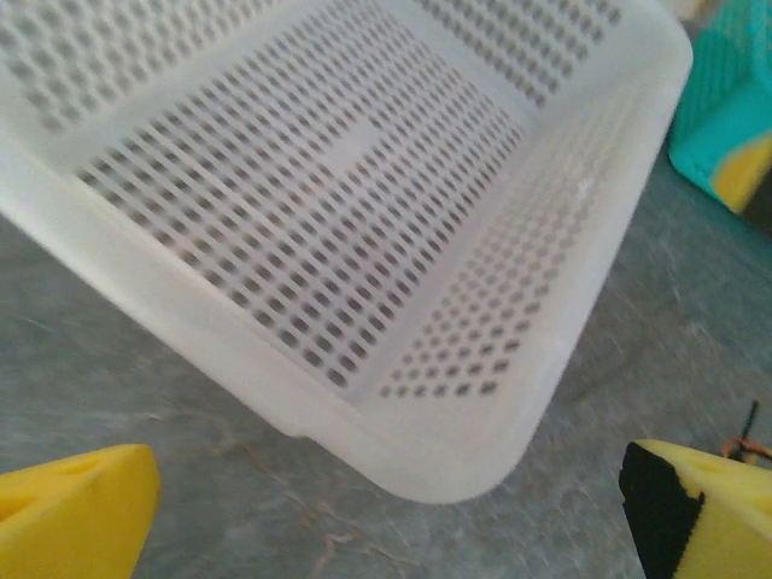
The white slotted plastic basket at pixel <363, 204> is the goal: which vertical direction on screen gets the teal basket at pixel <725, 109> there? Down
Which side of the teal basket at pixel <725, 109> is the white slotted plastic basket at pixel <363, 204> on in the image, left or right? Left
